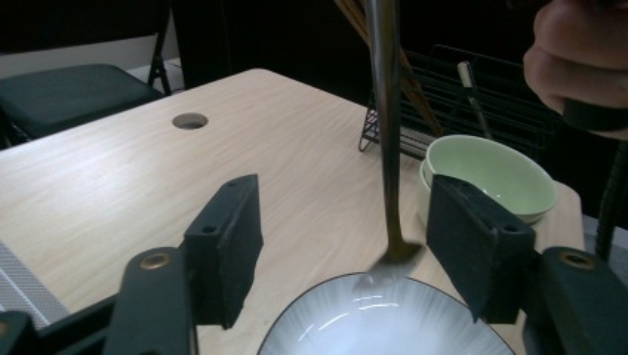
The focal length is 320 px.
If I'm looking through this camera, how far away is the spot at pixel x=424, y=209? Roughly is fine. Roughly 33 cm.
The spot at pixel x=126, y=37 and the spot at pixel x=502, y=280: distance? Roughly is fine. Close to 106 cm.
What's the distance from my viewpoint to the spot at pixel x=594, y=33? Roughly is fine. Looks like 11 cm.
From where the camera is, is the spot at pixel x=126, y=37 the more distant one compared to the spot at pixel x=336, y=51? no
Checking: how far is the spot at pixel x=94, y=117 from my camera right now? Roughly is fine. The spot at pixel x=94, y=117 sits about 88 cm away.
